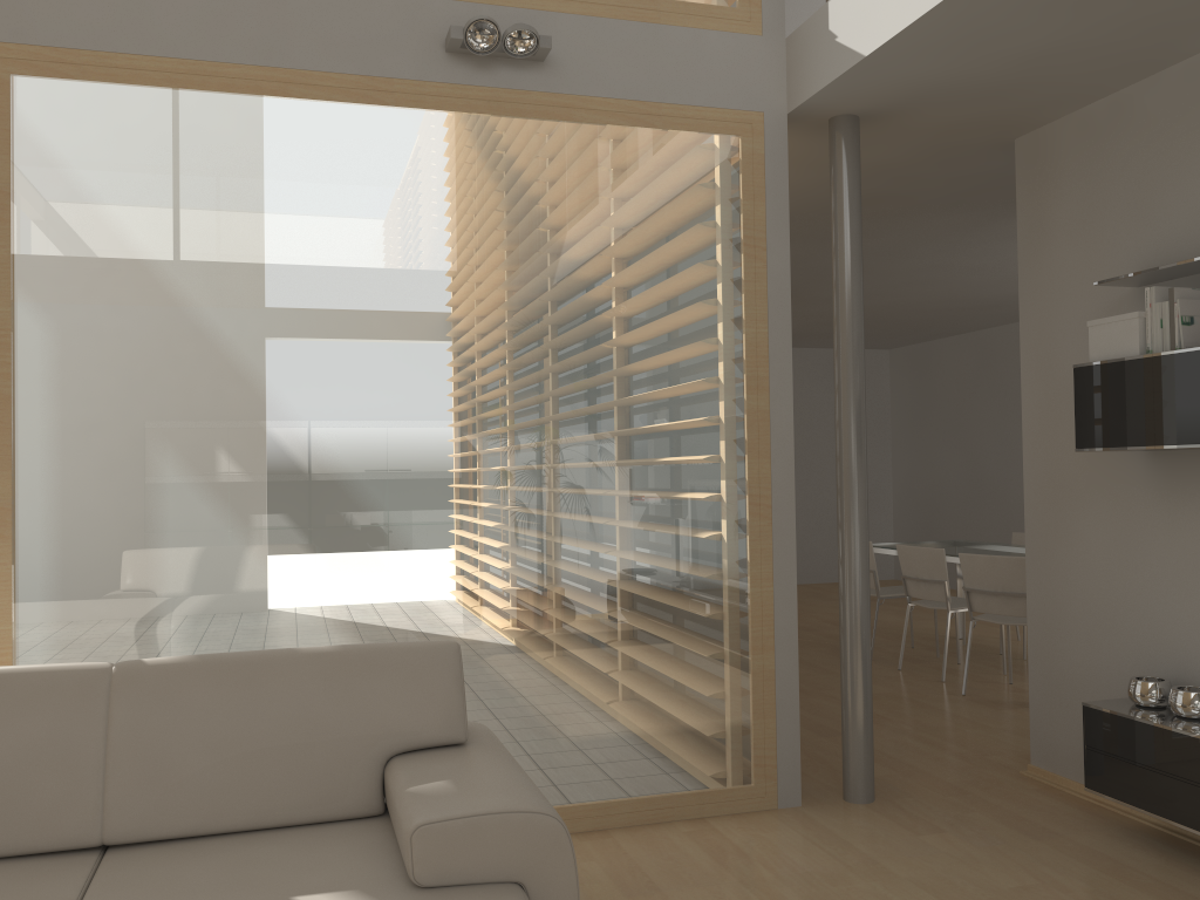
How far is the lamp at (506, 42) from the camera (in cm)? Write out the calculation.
Opposite edges: (447, 33), (551, 46)
True span ≈ 37.0 cm
Span in the image = √((551 − 447)² + (46 − 33)²) = 105 px
Focal length ≈ 1040 px
Depth = focal length × true span / span in the image = 1040 × 37.0 / 105 = 366.5 cm
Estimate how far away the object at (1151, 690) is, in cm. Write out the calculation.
Opposite edges: (1128, 691), (1169, 691)
True span ≈ 14.5 cm
Span in the image = 1169 − 1128 = 41 px
Depth = focal length × true span / span in the image = 1040 × 14.5 / 41 = 367.8 cm
